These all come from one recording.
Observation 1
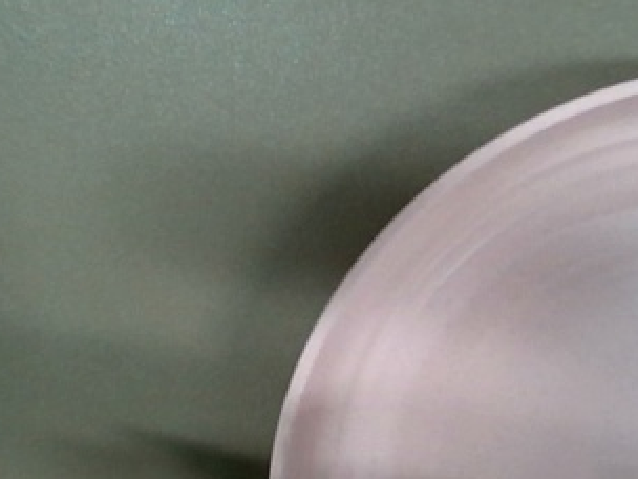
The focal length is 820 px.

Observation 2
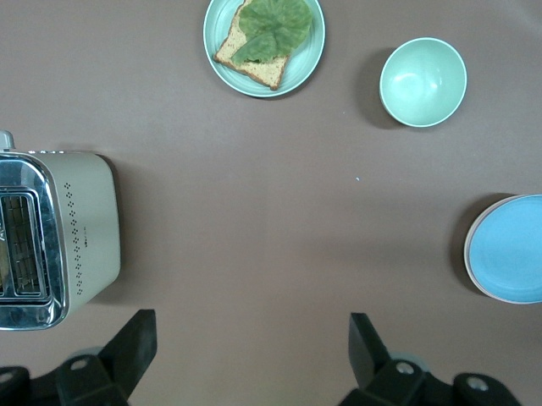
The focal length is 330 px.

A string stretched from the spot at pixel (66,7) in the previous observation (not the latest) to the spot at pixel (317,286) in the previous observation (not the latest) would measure 8.7 centimetres.
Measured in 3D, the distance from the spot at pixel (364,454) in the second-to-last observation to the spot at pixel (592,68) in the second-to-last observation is 10.5 centimetres.
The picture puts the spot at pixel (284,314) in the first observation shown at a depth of 19.8 centimetres.
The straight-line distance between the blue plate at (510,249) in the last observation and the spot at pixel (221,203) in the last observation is 53.0 centimetres.
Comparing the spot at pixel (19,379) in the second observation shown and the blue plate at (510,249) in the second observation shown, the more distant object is the blue plate at (510,249) in the second observation shown.
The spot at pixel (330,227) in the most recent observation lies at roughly 60.5 centimetres from the camera.
